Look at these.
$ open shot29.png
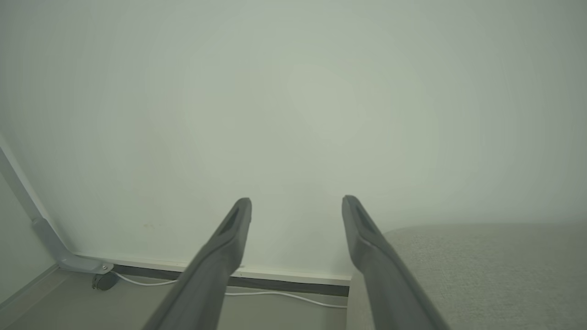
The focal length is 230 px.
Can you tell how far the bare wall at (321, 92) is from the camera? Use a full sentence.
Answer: The depth of the bare wall at (321, 92) is 41.6 cm.
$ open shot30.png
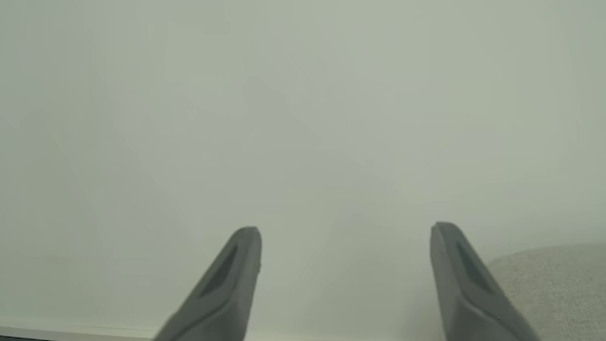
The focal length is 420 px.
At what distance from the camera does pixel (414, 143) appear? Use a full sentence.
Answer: The camera is separated from pixel (414, 143) by 46.9 cm.
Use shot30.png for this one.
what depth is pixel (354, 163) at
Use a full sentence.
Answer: The distance from the camera to pixel (354, 163) is 49.7 cm.
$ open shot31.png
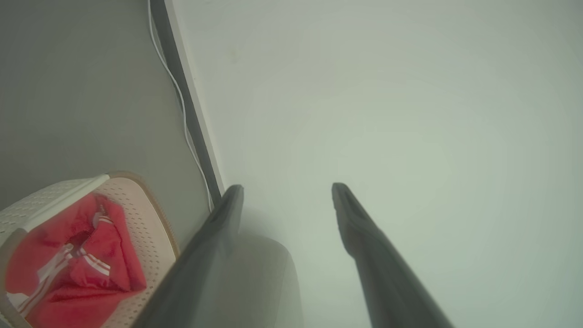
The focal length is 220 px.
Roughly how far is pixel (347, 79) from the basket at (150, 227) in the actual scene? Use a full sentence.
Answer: The vector from pixel (347, 79) to the basket at (150, 227) has a length of 58.5 cm.
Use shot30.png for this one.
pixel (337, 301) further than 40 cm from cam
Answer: yes
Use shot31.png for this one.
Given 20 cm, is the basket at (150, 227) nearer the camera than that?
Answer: no
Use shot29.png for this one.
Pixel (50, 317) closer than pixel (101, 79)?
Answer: no
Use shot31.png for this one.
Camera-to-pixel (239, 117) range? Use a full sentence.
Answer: Looking through the camera, pixel (239, 117) is about 71.1 cm away.
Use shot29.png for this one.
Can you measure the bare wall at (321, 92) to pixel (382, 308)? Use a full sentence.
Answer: As the crow flies, the bare wall at (321, 92) to pixel (382, 308) is 40.5 cm.
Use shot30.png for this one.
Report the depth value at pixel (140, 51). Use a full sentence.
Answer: Pixel (140, 51) is at a depth of 49.2 cm.
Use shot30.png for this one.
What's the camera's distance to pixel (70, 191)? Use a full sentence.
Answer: The distance between the lens and pixel (70, 191) is 60.7 cm.
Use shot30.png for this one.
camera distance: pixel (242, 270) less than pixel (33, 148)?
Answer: yes
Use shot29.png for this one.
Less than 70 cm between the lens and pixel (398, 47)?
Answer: yes
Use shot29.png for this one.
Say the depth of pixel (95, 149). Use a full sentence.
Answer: From where the picture was taken, pixel (95, 149) is about 56.4 cm away.
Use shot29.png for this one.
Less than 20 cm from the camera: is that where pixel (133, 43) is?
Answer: no
